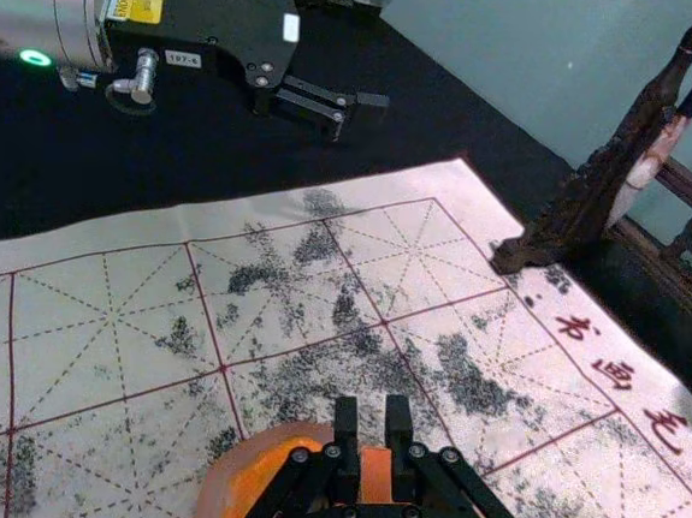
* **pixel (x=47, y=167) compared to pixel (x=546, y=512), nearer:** Pixel (x=546, y=512).
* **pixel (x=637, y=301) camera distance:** 12.8 in.
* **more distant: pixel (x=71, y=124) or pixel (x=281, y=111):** Pixel (x=71, y=124).
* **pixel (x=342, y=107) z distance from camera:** 9.7 in.
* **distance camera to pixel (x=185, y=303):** 10.9 in.
